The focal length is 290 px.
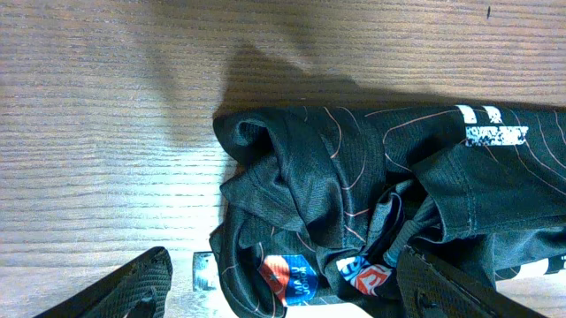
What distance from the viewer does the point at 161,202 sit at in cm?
16.6

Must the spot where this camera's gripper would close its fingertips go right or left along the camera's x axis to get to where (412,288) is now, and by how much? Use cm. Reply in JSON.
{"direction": "right", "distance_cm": 3.9}

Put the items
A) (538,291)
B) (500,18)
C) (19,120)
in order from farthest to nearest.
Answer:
(538,291) → (500,18) → (19,120)

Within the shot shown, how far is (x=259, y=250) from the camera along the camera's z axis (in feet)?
0.558

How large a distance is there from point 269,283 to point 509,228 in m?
0.132

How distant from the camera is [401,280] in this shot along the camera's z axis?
0.307ft

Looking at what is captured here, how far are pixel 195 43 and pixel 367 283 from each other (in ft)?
0.499

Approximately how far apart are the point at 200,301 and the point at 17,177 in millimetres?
127

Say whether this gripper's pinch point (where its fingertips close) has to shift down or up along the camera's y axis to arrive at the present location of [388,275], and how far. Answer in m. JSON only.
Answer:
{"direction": "down", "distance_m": 0.027}

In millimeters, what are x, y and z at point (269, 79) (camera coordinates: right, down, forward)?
(-8, -43, 155)

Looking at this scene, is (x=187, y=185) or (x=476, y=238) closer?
(x=476, y=238)

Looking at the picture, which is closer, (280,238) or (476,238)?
(476,238)

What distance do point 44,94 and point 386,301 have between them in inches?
7.99

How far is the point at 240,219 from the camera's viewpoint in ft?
0.487

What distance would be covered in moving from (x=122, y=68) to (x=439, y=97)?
0.586 ft

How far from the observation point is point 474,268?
14.0cm

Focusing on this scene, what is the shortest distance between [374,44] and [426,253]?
0.119 metres

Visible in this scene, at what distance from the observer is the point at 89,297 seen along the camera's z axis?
0.202 ft

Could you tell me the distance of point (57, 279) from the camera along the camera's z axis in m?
0.170

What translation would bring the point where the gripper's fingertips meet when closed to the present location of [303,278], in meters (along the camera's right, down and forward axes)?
(0.013, 0.041, 0.083)

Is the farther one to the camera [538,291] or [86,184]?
[538,291]

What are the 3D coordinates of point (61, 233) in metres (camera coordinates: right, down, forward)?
(-0.127, 0.042, 0.162)

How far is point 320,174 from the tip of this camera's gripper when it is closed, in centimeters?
4.4

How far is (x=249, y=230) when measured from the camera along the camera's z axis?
0.506 feet

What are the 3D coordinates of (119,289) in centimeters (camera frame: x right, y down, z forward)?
(-3.9, 3.1, 6.8)

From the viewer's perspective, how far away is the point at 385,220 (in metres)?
0.137

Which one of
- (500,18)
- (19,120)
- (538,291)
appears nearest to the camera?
(19,120)
